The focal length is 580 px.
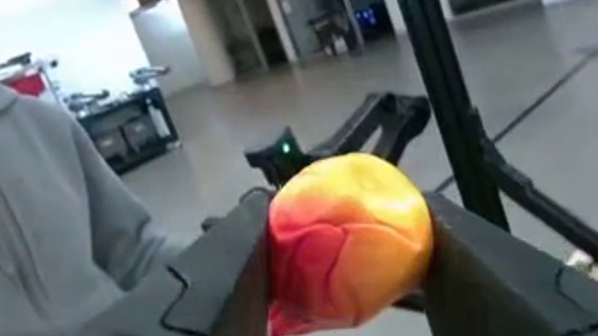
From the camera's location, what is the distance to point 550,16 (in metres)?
5.188

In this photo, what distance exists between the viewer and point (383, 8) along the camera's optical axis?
5.761 meters

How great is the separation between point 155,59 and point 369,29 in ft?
7.117

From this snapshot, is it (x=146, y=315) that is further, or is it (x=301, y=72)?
(x=301, y=72)

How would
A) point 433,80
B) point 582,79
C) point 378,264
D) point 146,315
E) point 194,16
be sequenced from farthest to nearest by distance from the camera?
point 194,16 → point 582,79 → point 433,80 → point 378,264 → point 146,315

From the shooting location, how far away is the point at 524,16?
18.113 ft

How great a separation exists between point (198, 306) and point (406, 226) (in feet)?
0.127

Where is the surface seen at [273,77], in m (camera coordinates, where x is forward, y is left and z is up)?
(6.027, 0.273, 0.963)

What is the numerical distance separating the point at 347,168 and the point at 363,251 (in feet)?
0.045

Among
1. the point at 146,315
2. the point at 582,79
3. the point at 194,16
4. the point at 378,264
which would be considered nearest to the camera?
the point at 146,315

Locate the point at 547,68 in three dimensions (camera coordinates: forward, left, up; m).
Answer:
(4.438, -1.918, 0.774)

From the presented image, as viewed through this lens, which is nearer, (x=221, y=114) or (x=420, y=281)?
(x=420, y=281)

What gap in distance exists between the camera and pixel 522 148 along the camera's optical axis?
3415 millimetres

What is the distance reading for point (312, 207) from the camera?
0.092 m

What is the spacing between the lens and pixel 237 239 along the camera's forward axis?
0.275ft

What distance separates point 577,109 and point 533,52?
1.384m

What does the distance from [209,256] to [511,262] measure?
0.130ft

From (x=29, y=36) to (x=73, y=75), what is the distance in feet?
1.664

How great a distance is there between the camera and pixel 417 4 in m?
0.640

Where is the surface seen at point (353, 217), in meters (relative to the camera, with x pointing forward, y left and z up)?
(0.090, -0.008, -0.008)

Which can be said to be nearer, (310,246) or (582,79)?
(310,246)

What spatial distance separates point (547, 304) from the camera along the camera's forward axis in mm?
66

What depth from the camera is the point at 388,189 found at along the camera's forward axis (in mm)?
92
